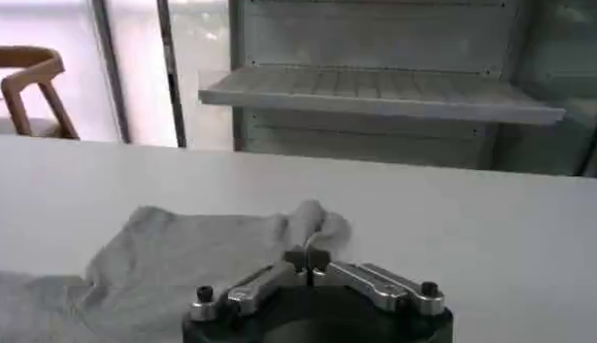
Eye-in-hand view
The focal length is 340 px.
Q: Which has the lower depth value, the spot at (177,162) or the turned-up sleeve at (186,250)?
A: Closer: the turned-up sleeve at (186,250)
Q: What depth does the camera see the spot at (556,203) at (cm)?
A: 29.1 cm.
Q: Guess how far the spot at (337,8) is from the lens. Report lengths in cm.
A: Depth: 112.1 cm.
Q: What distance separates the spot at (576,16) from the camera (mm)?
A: The spot at (576,16) sits about 822 mm away.
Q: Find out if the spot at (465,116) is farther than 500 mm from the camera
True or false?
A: true
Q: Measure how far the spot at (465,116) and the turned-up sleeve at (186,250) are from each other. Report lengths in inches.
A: My estimate is 31.2 in.
